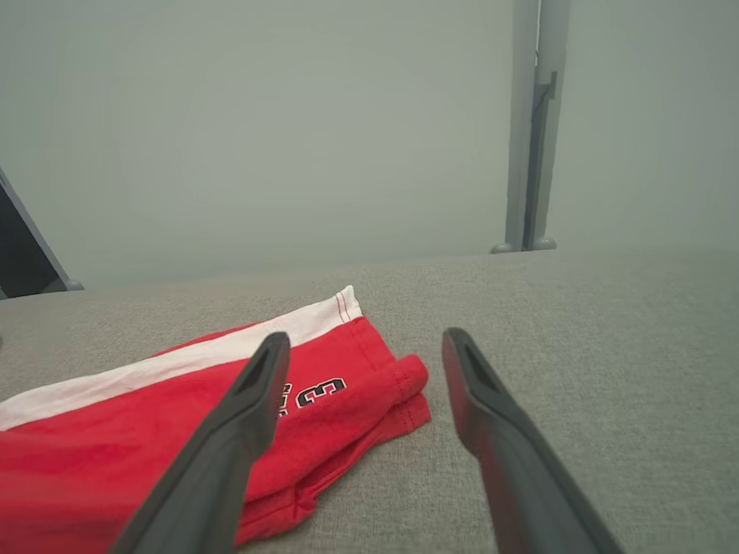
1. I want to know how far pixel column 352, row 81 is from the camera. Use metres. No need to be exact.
~0.58m
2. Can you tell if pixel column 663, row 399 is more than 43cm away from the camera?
no
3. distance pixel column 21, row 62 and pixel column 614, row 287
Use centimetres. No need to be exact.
~90cm
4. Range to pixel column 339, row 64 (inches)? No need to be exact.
~23in
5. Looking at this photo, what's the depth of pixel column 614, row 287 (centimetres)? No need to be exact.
~31cm
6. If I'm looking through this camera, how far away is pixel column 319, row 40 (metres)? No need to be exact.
~0.56m
